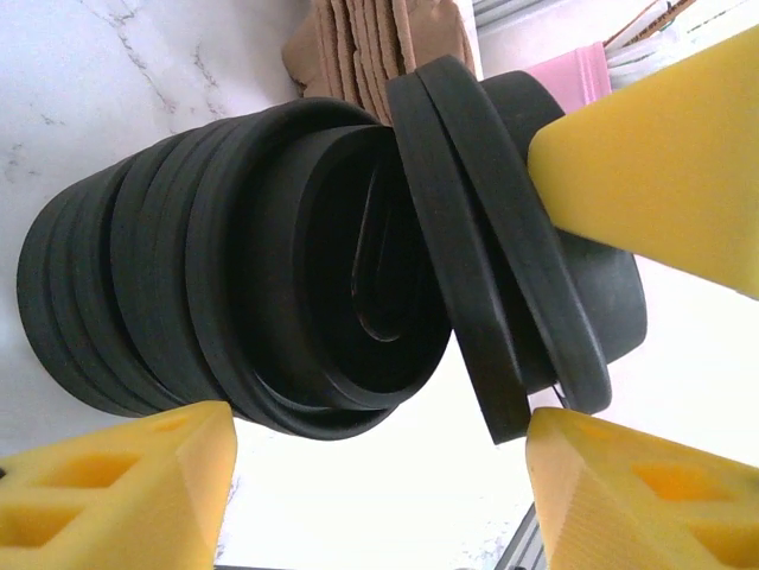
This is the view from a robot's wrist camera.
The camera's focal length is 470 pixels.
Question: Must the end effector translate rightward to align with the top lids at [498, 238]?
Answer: Yes.

